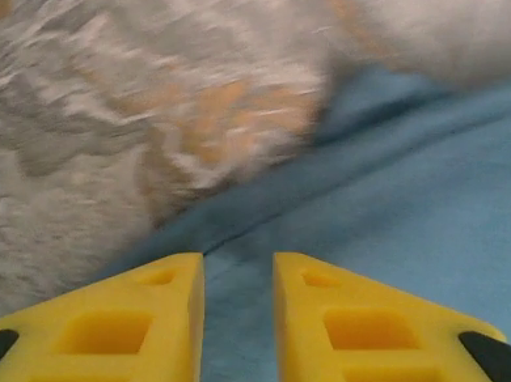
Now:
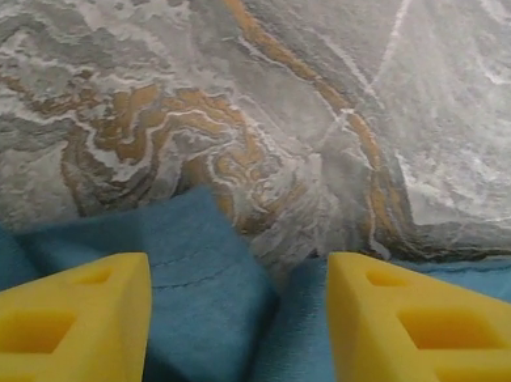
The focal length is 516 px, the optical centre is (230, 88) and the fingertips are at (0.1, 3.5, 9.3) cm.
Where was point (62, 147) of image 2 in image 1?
[139, 150]
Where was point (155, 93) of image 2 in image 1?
[241, 90]
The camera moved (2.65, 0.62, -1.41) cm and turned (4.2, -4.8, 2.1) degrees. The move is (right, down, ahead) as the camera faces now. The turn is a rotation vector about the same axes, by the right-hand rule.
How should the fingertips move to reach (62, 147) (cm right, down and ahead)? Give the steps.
Match in image 1: (139, 150)
Lens distortion: small
Without the rotation = (139, 150) rotated by (-4.2, 4.8, -2.1) degrees = (185, 190)
Shift in x = 185 − 62 = 123 px
Pixels from centre = 185 − 230 = -45 px
Depth = (focal length × move right − pixels from centre × move ahead) / shift = (516 × 2.65 − (-45) × (-1.41)) / 123 = (1367.4 − 63.45) / 123 = 1303.95 / 123 = 10.6 cm
Right of the camera = (x − centre x) × depth / focal length = (62 − 230) × 10.6 / 516 = -3.5 cm
Down from the camera = (y − centre y) × depth / focal length = (147 − 88) × 10.6 / 516 = 1.2 cm
Offset = (right, down, depth) − fingertips = (-3.5, 1.2, 10.6) − (0.1, 3.5, 9.3) = (-3.6, -2.3, 1.3) cm
Is that point where the fingertips would close? no
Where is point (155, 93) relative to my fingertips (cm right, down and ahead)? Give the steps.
Match in image 1: (241, 90)
Lens distortion: small
Without the rotation = (241, 90) rotated by (-4.2, 4.8, -2.1) degrees = (285, 127)
Shift in x = 285 − 155 = 130 px
Pixels from centre = 285 − 230 = 55 px
Depth = (focal length × move right − pixels from centre × move ahead) / shift = (516 × 2.65 − 55 × (-1.41)) / 130 = (1367.4 − (-77.55)) / 130 = 1444.95 / 130 = 11.1 cm
Right of the camera = (x − centre x) × depth / focal length = (155 − 230) × 11.1 / 516 = -1.6 cm
Down from the camera = (y − centre y) × depth / focal length = (93 − 88) × 11.1 / 516 = 0.1 cm
Offset = (right, down, depth) − fingertips = (-1.6, 0.1, 11.1) − (0.1, 3.5, 9.3) = (-1.7, -3.4, 1.8) cm
Is that point where the fingertips would close? no
